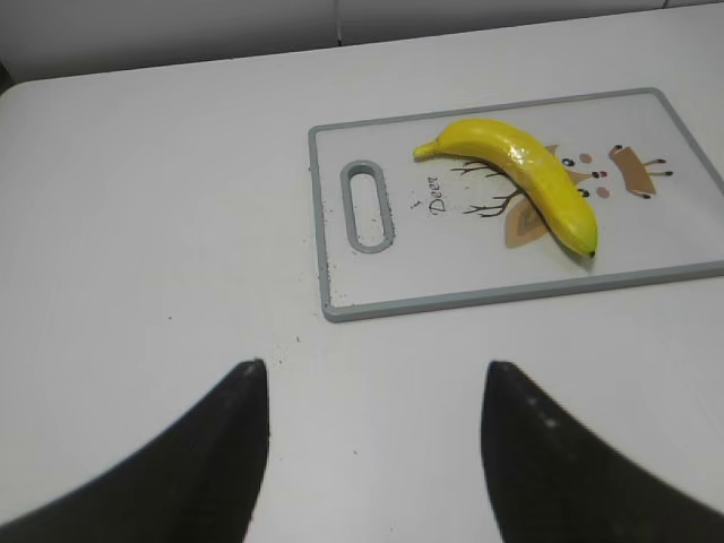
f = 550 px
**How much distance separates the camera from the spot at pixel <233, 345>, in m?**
0.432 m

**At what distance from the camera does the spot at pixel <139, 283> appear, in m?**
0.474 m

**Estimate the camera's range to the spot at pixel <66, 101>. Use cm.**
63.0 cm

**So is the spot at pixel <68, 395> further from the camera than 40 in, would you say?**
no

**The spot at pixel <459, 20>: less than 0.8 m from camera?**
yes

